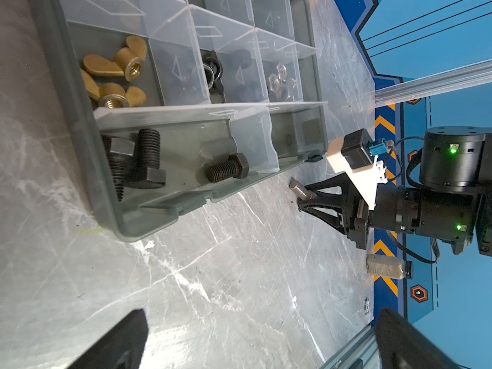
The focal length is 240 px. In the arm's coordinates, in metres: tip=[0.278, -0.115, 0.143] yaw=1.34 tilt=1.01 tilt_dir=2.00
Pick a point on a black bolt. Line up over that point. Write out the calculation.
Black bolt: at (234, 168)
Going straight down, the gripper lands at: (117, 271)
Offset right in the image ~ 0.093 m
Offset up in the image ~ 0.079 m
Image right, in the arm's axes = (cos(yaw), sin(yaw)) = (cos(1.34), sin(1.34)) = (0.229, 0.973)
Image up, in the arm's axes = (-sin(yaw), cos(yaw)) = (-0.973, 0.229)
Move = offset right * image right + offset up * image up = 0.093 * (0.229, 0.973) + 0.079 * (-0.973, 0.229) = (-0.056, 0.109) m
Goal = tip + move = (0.278, -0.115) + (-0.056, 0.109) = (0.222, -0.006) m
Length of the move = sqrt((-0.056)**2 + 0.109**2) = 0.123 m
Lined up before the move (within 0.02 m)? 0.123 >= 0.02, so no
